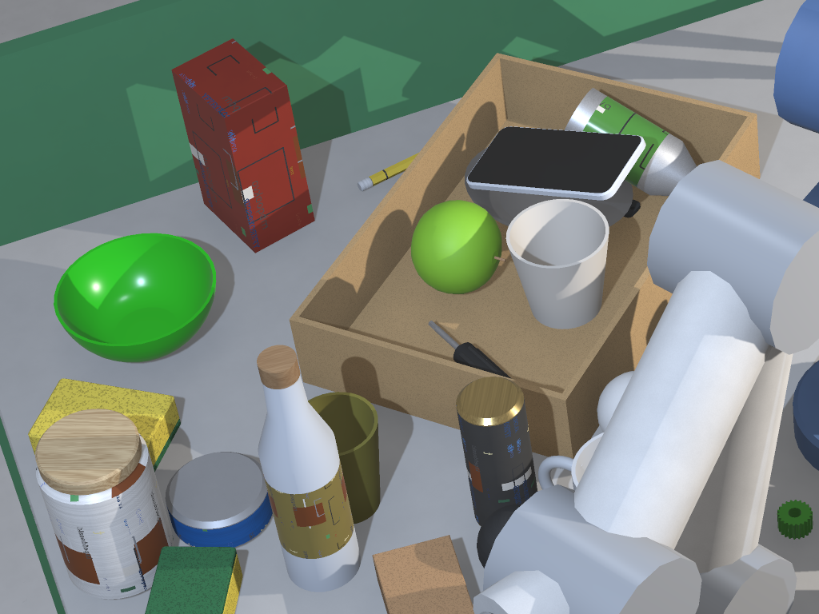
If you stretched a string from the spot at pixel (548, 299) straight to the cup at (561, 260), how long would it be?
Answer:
Approximately 7 cm
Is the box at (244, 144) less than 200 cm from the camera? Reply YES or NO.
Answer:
NO
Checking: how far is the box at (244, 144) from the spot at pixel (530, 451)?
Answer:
Approximately 43 cm
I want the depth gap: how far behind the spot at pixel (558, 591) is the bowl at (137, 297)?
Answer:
Approximately 68 cm
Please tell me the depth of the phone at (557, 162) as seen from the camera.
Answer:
Approximately 235 cm
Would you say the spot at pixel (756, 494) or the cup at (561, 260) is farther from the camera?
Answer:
The cup at (561, 260)
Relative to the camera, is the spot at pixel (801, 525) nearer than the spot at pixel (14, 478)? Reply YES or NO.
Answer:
YES
